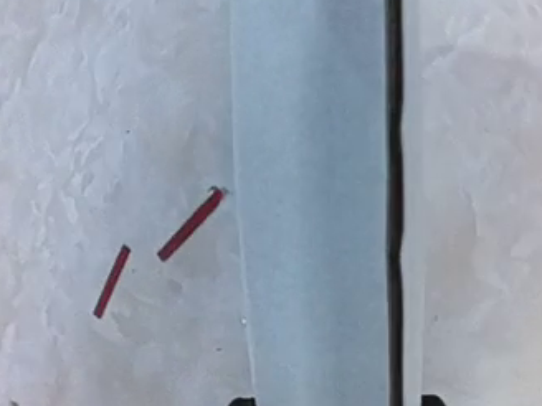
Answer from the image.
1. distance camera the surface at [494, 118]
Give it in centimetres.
approximately 18.2 cm
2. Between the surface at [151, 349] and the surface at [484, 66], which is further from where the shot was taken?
the surface at [151, 349]
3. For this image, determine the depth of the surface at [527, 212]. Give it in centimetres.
approximately 17.4 cm
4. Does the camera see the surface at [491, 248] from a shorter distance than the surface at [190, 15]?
yes
